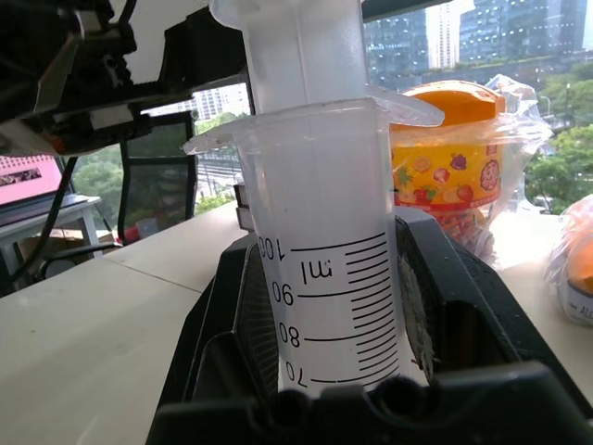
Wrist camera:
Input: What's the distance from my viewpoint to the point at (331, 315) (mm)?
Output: Around 81 mm.
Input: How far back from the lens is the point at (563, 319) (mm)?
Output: Depth: 302 mm.
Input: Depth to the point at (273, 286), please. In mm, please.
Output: The camera is 85 mm from the point at (273, 286).
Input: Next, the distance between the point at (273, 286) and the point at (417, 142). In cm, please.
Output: About 29.0 cm, straight-line.
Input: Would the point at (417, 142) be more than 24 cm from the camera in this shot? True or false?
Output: True
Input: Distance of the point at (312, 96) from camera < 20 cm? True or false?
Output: True
